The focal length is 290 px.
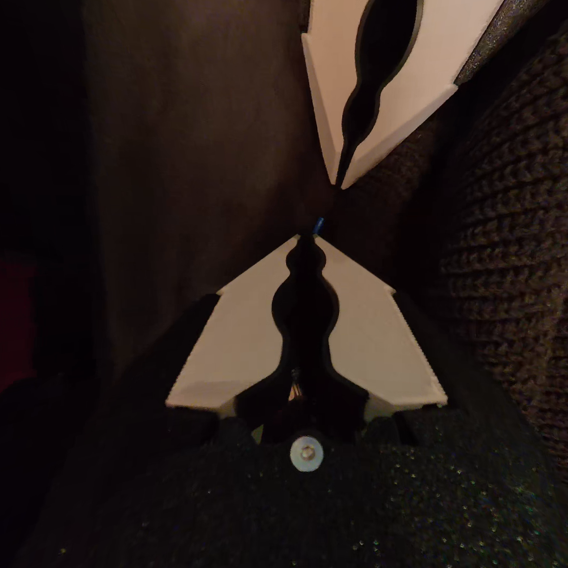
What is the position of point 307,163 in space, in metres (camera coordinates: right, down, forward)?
(0.013, -0.063, 0.148)

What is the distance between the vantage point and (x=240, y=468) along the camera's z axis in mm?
53

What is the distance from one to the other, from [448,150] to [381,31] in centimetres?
7.2

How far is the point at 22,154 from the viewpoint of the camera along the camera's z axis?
0.128 m

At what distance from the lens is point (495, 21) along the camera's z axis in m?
0.079

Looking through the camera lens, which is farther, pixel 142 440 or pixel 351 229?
pixel 351 229

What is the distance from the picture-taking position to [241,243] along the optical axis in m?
0.147

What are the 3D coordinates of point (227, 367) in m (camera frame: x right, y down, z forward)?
(-0.013, 0.020, 0.074)

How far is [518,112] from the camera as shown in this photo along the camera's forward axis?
8.6 centimetres

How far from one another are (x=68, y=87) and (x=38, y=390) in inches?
5.26

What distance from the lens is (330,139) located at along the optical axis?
123mm

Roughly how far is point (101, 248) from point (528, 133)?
0.169 m

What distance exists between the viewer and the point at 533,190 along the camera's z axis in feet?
0.269

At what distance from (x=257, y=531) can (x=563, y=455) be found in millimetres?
122

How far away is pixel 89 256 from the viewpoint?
0.136 metres

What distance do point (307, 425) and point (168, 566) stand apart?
126mm

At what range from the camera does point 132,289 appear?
5.54 inches

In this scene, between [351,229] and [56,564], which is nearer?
[56,564]

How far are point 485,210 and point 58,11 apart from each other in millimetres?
188

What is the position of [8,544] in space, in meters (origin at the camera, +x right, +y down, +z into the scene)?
(-0.112, 0.107, 0.138)
